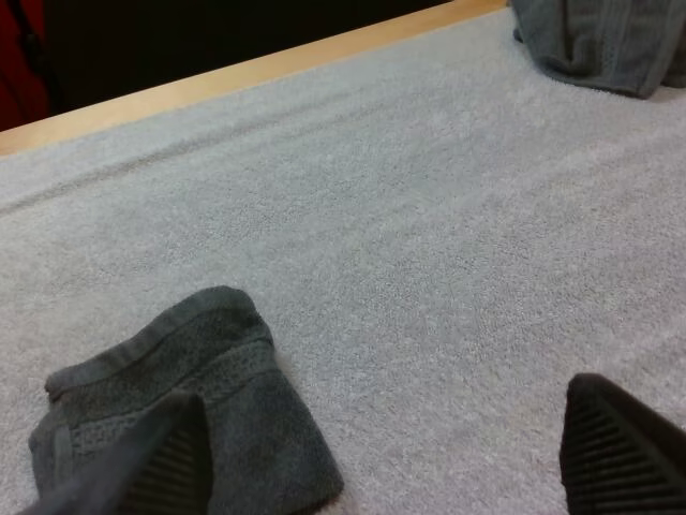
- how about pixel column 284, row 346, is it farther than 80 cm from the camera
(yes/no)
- no
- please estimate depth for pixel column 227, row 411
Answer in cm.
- 34.5 cm
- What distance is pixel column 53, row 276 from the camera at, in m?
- 0.474 m
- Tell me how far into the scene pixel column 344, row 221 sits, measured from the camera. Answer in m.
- 0.475 m
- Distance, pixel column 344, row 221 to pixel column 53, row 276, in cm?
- 21.3 cm
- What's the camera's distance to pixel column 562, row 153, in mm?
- 496 mm
